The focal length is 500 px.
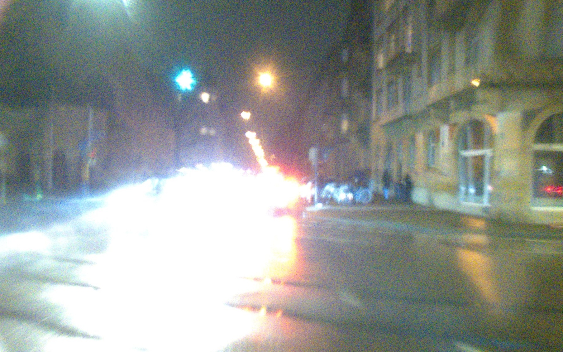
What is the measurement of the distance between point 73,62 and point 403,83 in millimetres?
37190

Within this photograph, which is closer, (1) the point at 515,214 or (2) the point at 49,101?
(1) the point at 515,214

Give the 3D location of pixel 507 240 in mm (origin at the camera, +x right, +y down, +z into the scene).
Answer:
(8016, 2183, 17771)

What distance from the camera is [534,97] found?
57.0ft

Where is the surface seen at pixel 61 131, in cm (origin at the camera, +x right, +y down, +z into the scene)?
(-1860, -357, 4272)

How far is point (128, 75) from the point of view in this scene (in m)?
61.0

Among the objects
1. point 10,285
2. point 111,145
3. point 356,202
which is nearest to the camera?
point 10,285

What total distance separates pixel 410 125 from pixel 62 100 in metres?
30.4

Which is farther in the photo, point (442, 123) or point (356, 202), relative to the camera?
point (356, 202)

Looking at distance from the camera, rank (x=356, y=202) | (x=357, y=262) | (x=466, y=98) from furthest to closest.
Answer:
1. (x=356, y=202)
2. (x=466, y=98)
3. (x=357, y=262)

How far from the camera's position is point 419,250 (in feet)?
35.2

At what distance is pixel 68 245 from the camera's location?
10.6m

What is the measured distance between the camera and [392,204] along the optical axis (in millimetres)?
25042

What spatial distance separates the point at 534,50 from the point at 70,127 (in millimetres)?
37498

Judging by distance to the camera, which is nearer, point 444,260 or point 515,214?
point 444,260

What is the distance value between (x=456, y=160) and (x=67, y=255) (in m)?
17.8

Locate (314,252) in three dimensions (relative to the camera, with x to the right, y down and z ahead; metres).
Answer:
(0.66, 1.48, 10.15)

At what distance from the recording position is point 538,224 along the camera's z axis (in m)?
17.3

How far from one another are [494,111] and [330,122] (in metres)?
45.9

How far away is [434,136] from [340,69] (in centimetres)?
2784

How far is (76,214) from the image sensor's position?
4459 centimetres

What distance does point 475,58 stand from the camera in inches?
837

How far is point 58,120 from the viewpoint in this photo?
42.5 meters
